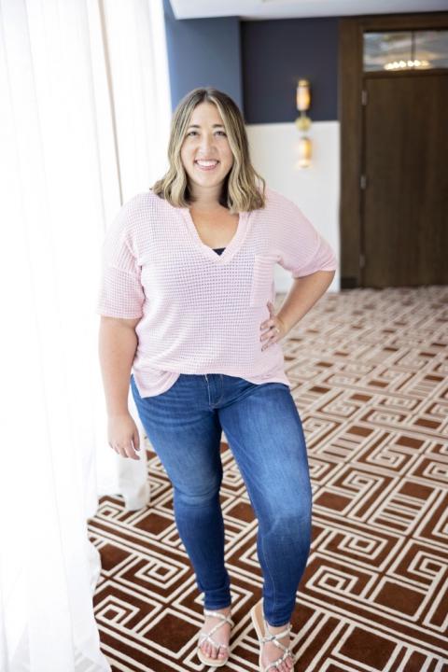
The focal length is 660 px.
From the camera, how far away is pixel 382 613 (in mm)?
2105

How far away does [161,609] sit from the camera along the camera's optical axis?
7.15 feet

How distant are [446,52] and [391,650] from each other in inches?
231

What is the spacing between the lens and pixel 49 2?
7.06 feet

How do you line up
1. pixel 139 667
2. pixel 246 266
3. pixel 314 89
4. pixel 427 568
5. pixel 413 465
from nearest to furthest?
1. pixel 246 266
2. pixel 139 667
3. pixel 427 568
4. pixel 413 465
5. pixel 314 89

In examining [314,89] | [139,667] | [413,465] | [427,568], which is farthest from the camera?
[314,89]

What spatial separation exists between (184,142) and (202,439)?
755 millimetres

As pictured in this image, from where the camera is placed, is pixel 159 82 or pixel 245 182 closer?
pixel 245 182

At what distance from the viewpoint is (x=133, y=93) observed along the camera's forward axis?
272cm

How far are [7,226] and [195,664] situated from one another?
4.45 feet

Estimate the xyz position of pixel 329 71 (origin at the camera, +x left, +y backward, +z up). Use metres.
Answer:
(-1.01, -6.34, 2.55)

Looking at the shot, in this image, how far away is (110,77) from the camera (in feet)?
8.38

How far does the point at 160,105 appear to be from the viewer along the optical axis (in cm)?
345

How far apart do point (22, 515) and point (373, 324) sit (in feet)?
14.2

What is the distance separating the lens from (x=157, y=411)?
1.69 m

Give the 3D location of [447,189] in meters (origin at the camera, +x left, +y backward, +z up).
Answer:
(-2.23, -6.56, 1.47)

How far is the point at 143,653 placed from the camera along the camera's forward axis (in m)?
2.00

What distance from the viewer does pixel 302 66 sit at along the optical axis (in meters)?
6.36

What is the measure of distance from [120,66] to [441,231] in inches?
191

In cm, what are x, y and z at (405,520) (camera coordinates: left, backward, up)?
(-72, -262, -74)

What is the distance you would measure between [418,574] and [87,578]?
116cm

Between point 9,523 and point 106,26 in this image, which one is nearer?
point 9,523

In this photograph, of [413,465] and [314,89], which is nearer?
[413,465]
